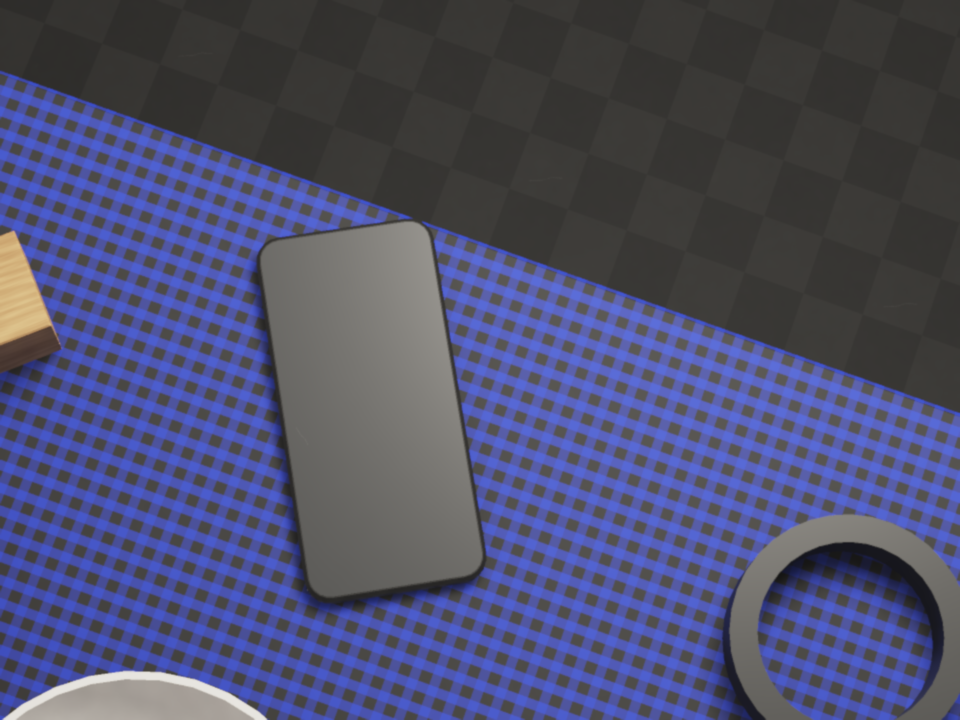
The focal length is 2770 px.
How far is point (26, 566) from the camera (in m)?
1.140
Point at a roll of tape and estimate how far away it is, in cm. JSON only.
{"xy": [864, 542], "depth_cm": 113.1}
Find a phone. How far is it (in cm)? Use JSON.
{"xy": [370, 411], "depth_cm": 115.2}
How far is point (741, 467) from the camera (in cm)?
116.1
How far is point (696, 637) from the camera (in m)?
1.144
